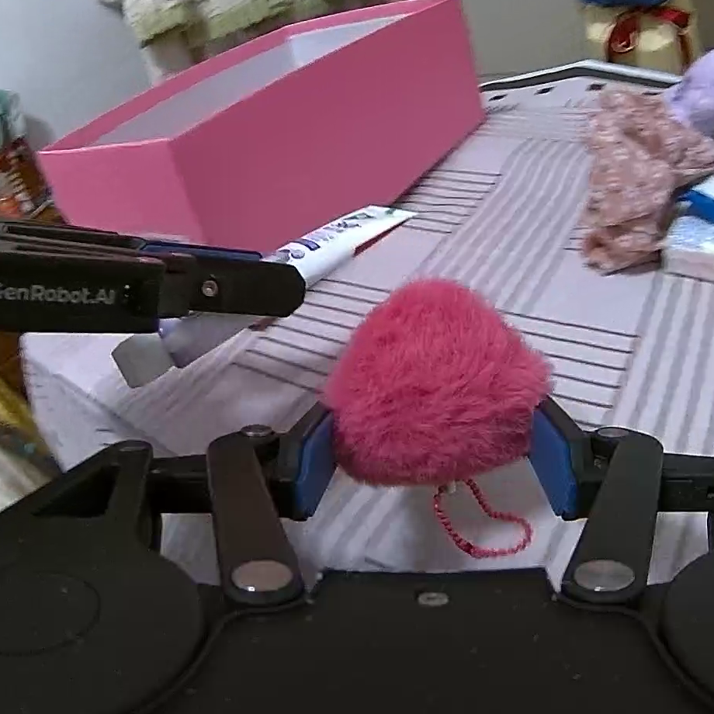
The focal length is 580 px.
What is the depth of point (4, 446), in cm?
72.0
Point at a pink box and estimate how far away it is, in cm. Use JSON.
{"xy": [316, 120], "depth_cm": 30.8}
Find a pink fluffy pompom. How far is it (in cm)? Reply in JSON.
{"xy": [432, 393], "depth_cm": 12.8}
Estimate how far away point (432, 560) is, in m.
0.17
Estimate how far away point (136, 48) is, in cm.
147.0
